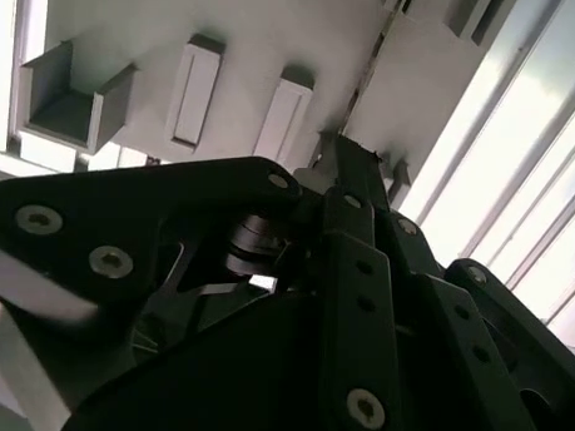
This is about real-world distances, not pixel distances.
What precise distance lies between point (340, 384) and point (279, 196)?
0.176 feet

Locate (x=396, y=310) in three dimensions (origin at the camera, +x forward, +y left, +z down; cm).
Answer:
(10.8, -2.4, 2.1)

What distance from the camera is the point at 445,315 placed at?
0.09 m

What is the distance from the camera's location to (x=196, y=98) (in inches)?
9.92

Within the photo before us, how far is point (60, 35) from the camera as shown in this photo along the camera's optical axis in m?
0.25

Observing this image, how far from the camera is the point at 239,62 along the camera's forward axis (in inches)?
9.73

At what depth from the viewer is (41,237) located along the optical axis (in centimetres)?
7.5

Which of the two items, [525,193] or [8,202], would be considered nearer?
[8,202]

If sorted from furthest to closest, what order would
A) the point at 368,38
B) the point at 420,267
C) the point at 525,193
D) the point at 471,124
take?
the point at 525,193 → the point at 471,124 → the point at 368,38 → the point at 420,267

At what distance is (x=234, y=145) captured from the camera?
27.3cm

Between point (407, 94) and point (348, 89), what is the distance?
0.03 metres

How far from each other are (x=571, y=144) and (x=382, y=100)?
0.360 ft

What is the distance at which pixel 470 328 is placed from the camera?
0.09m

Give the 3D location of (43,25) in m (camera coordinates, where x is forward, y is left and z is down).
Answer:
(0.256, 0.125, -0.097)

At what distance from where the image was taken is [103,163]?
0.986ft

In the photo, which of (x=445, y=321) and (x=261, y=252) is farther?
(x=261, y=252)

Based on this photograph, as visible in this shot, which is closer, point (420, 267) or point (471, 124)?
point (420, 267)

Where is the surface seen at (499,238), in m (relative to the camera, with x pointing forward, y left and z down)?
(0.301, -0.131, 0.014)

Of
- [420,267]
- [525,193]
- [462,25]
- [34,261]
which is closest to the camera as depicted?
[34,261]

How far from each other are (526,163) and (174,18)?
0.20 m

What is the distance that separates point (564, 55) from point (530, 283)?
5.92 inches

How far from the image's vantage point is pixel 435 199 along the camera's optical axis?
290mm

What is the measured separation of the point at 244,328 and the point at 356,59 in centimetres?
19.1
